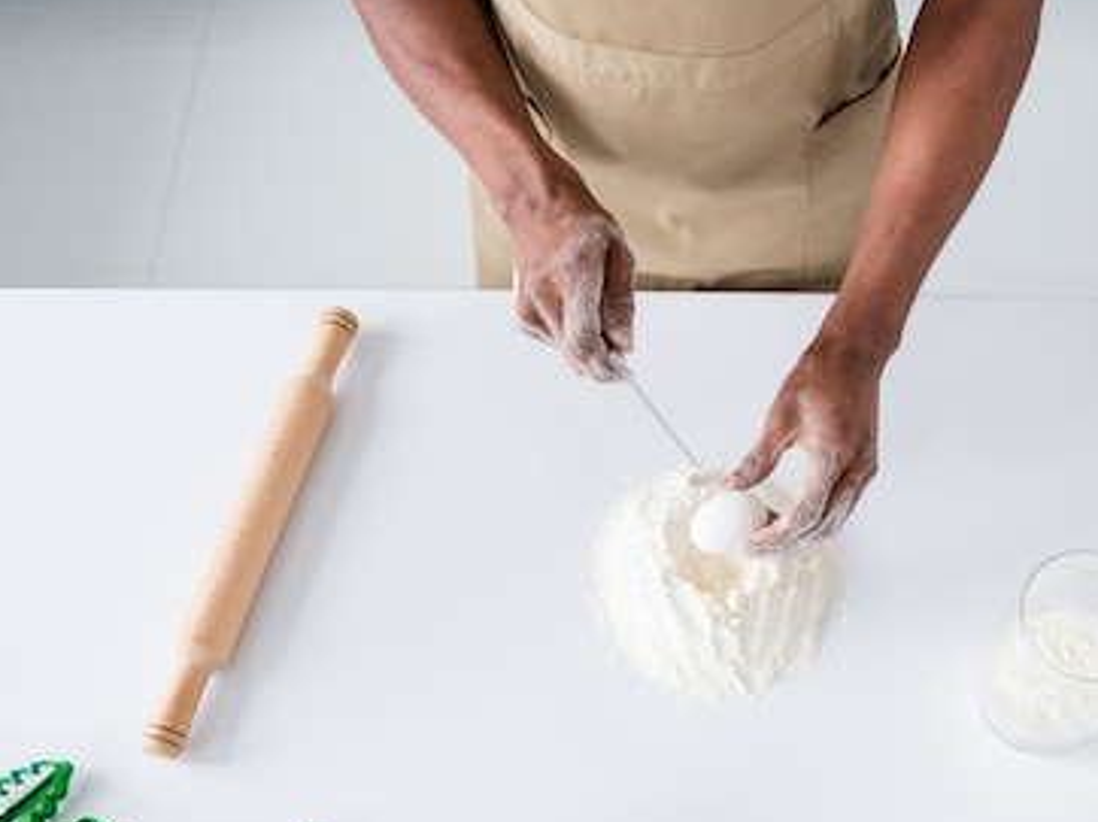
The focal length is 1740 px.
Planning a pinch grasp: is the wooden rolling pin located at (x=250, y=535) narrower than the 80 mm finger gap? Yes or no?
Yes.
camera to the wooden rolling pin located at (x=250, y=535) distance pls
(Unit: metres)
About 1.308 m.
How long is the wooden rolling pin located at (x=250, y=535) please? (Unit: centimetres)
About 36.4 cm.
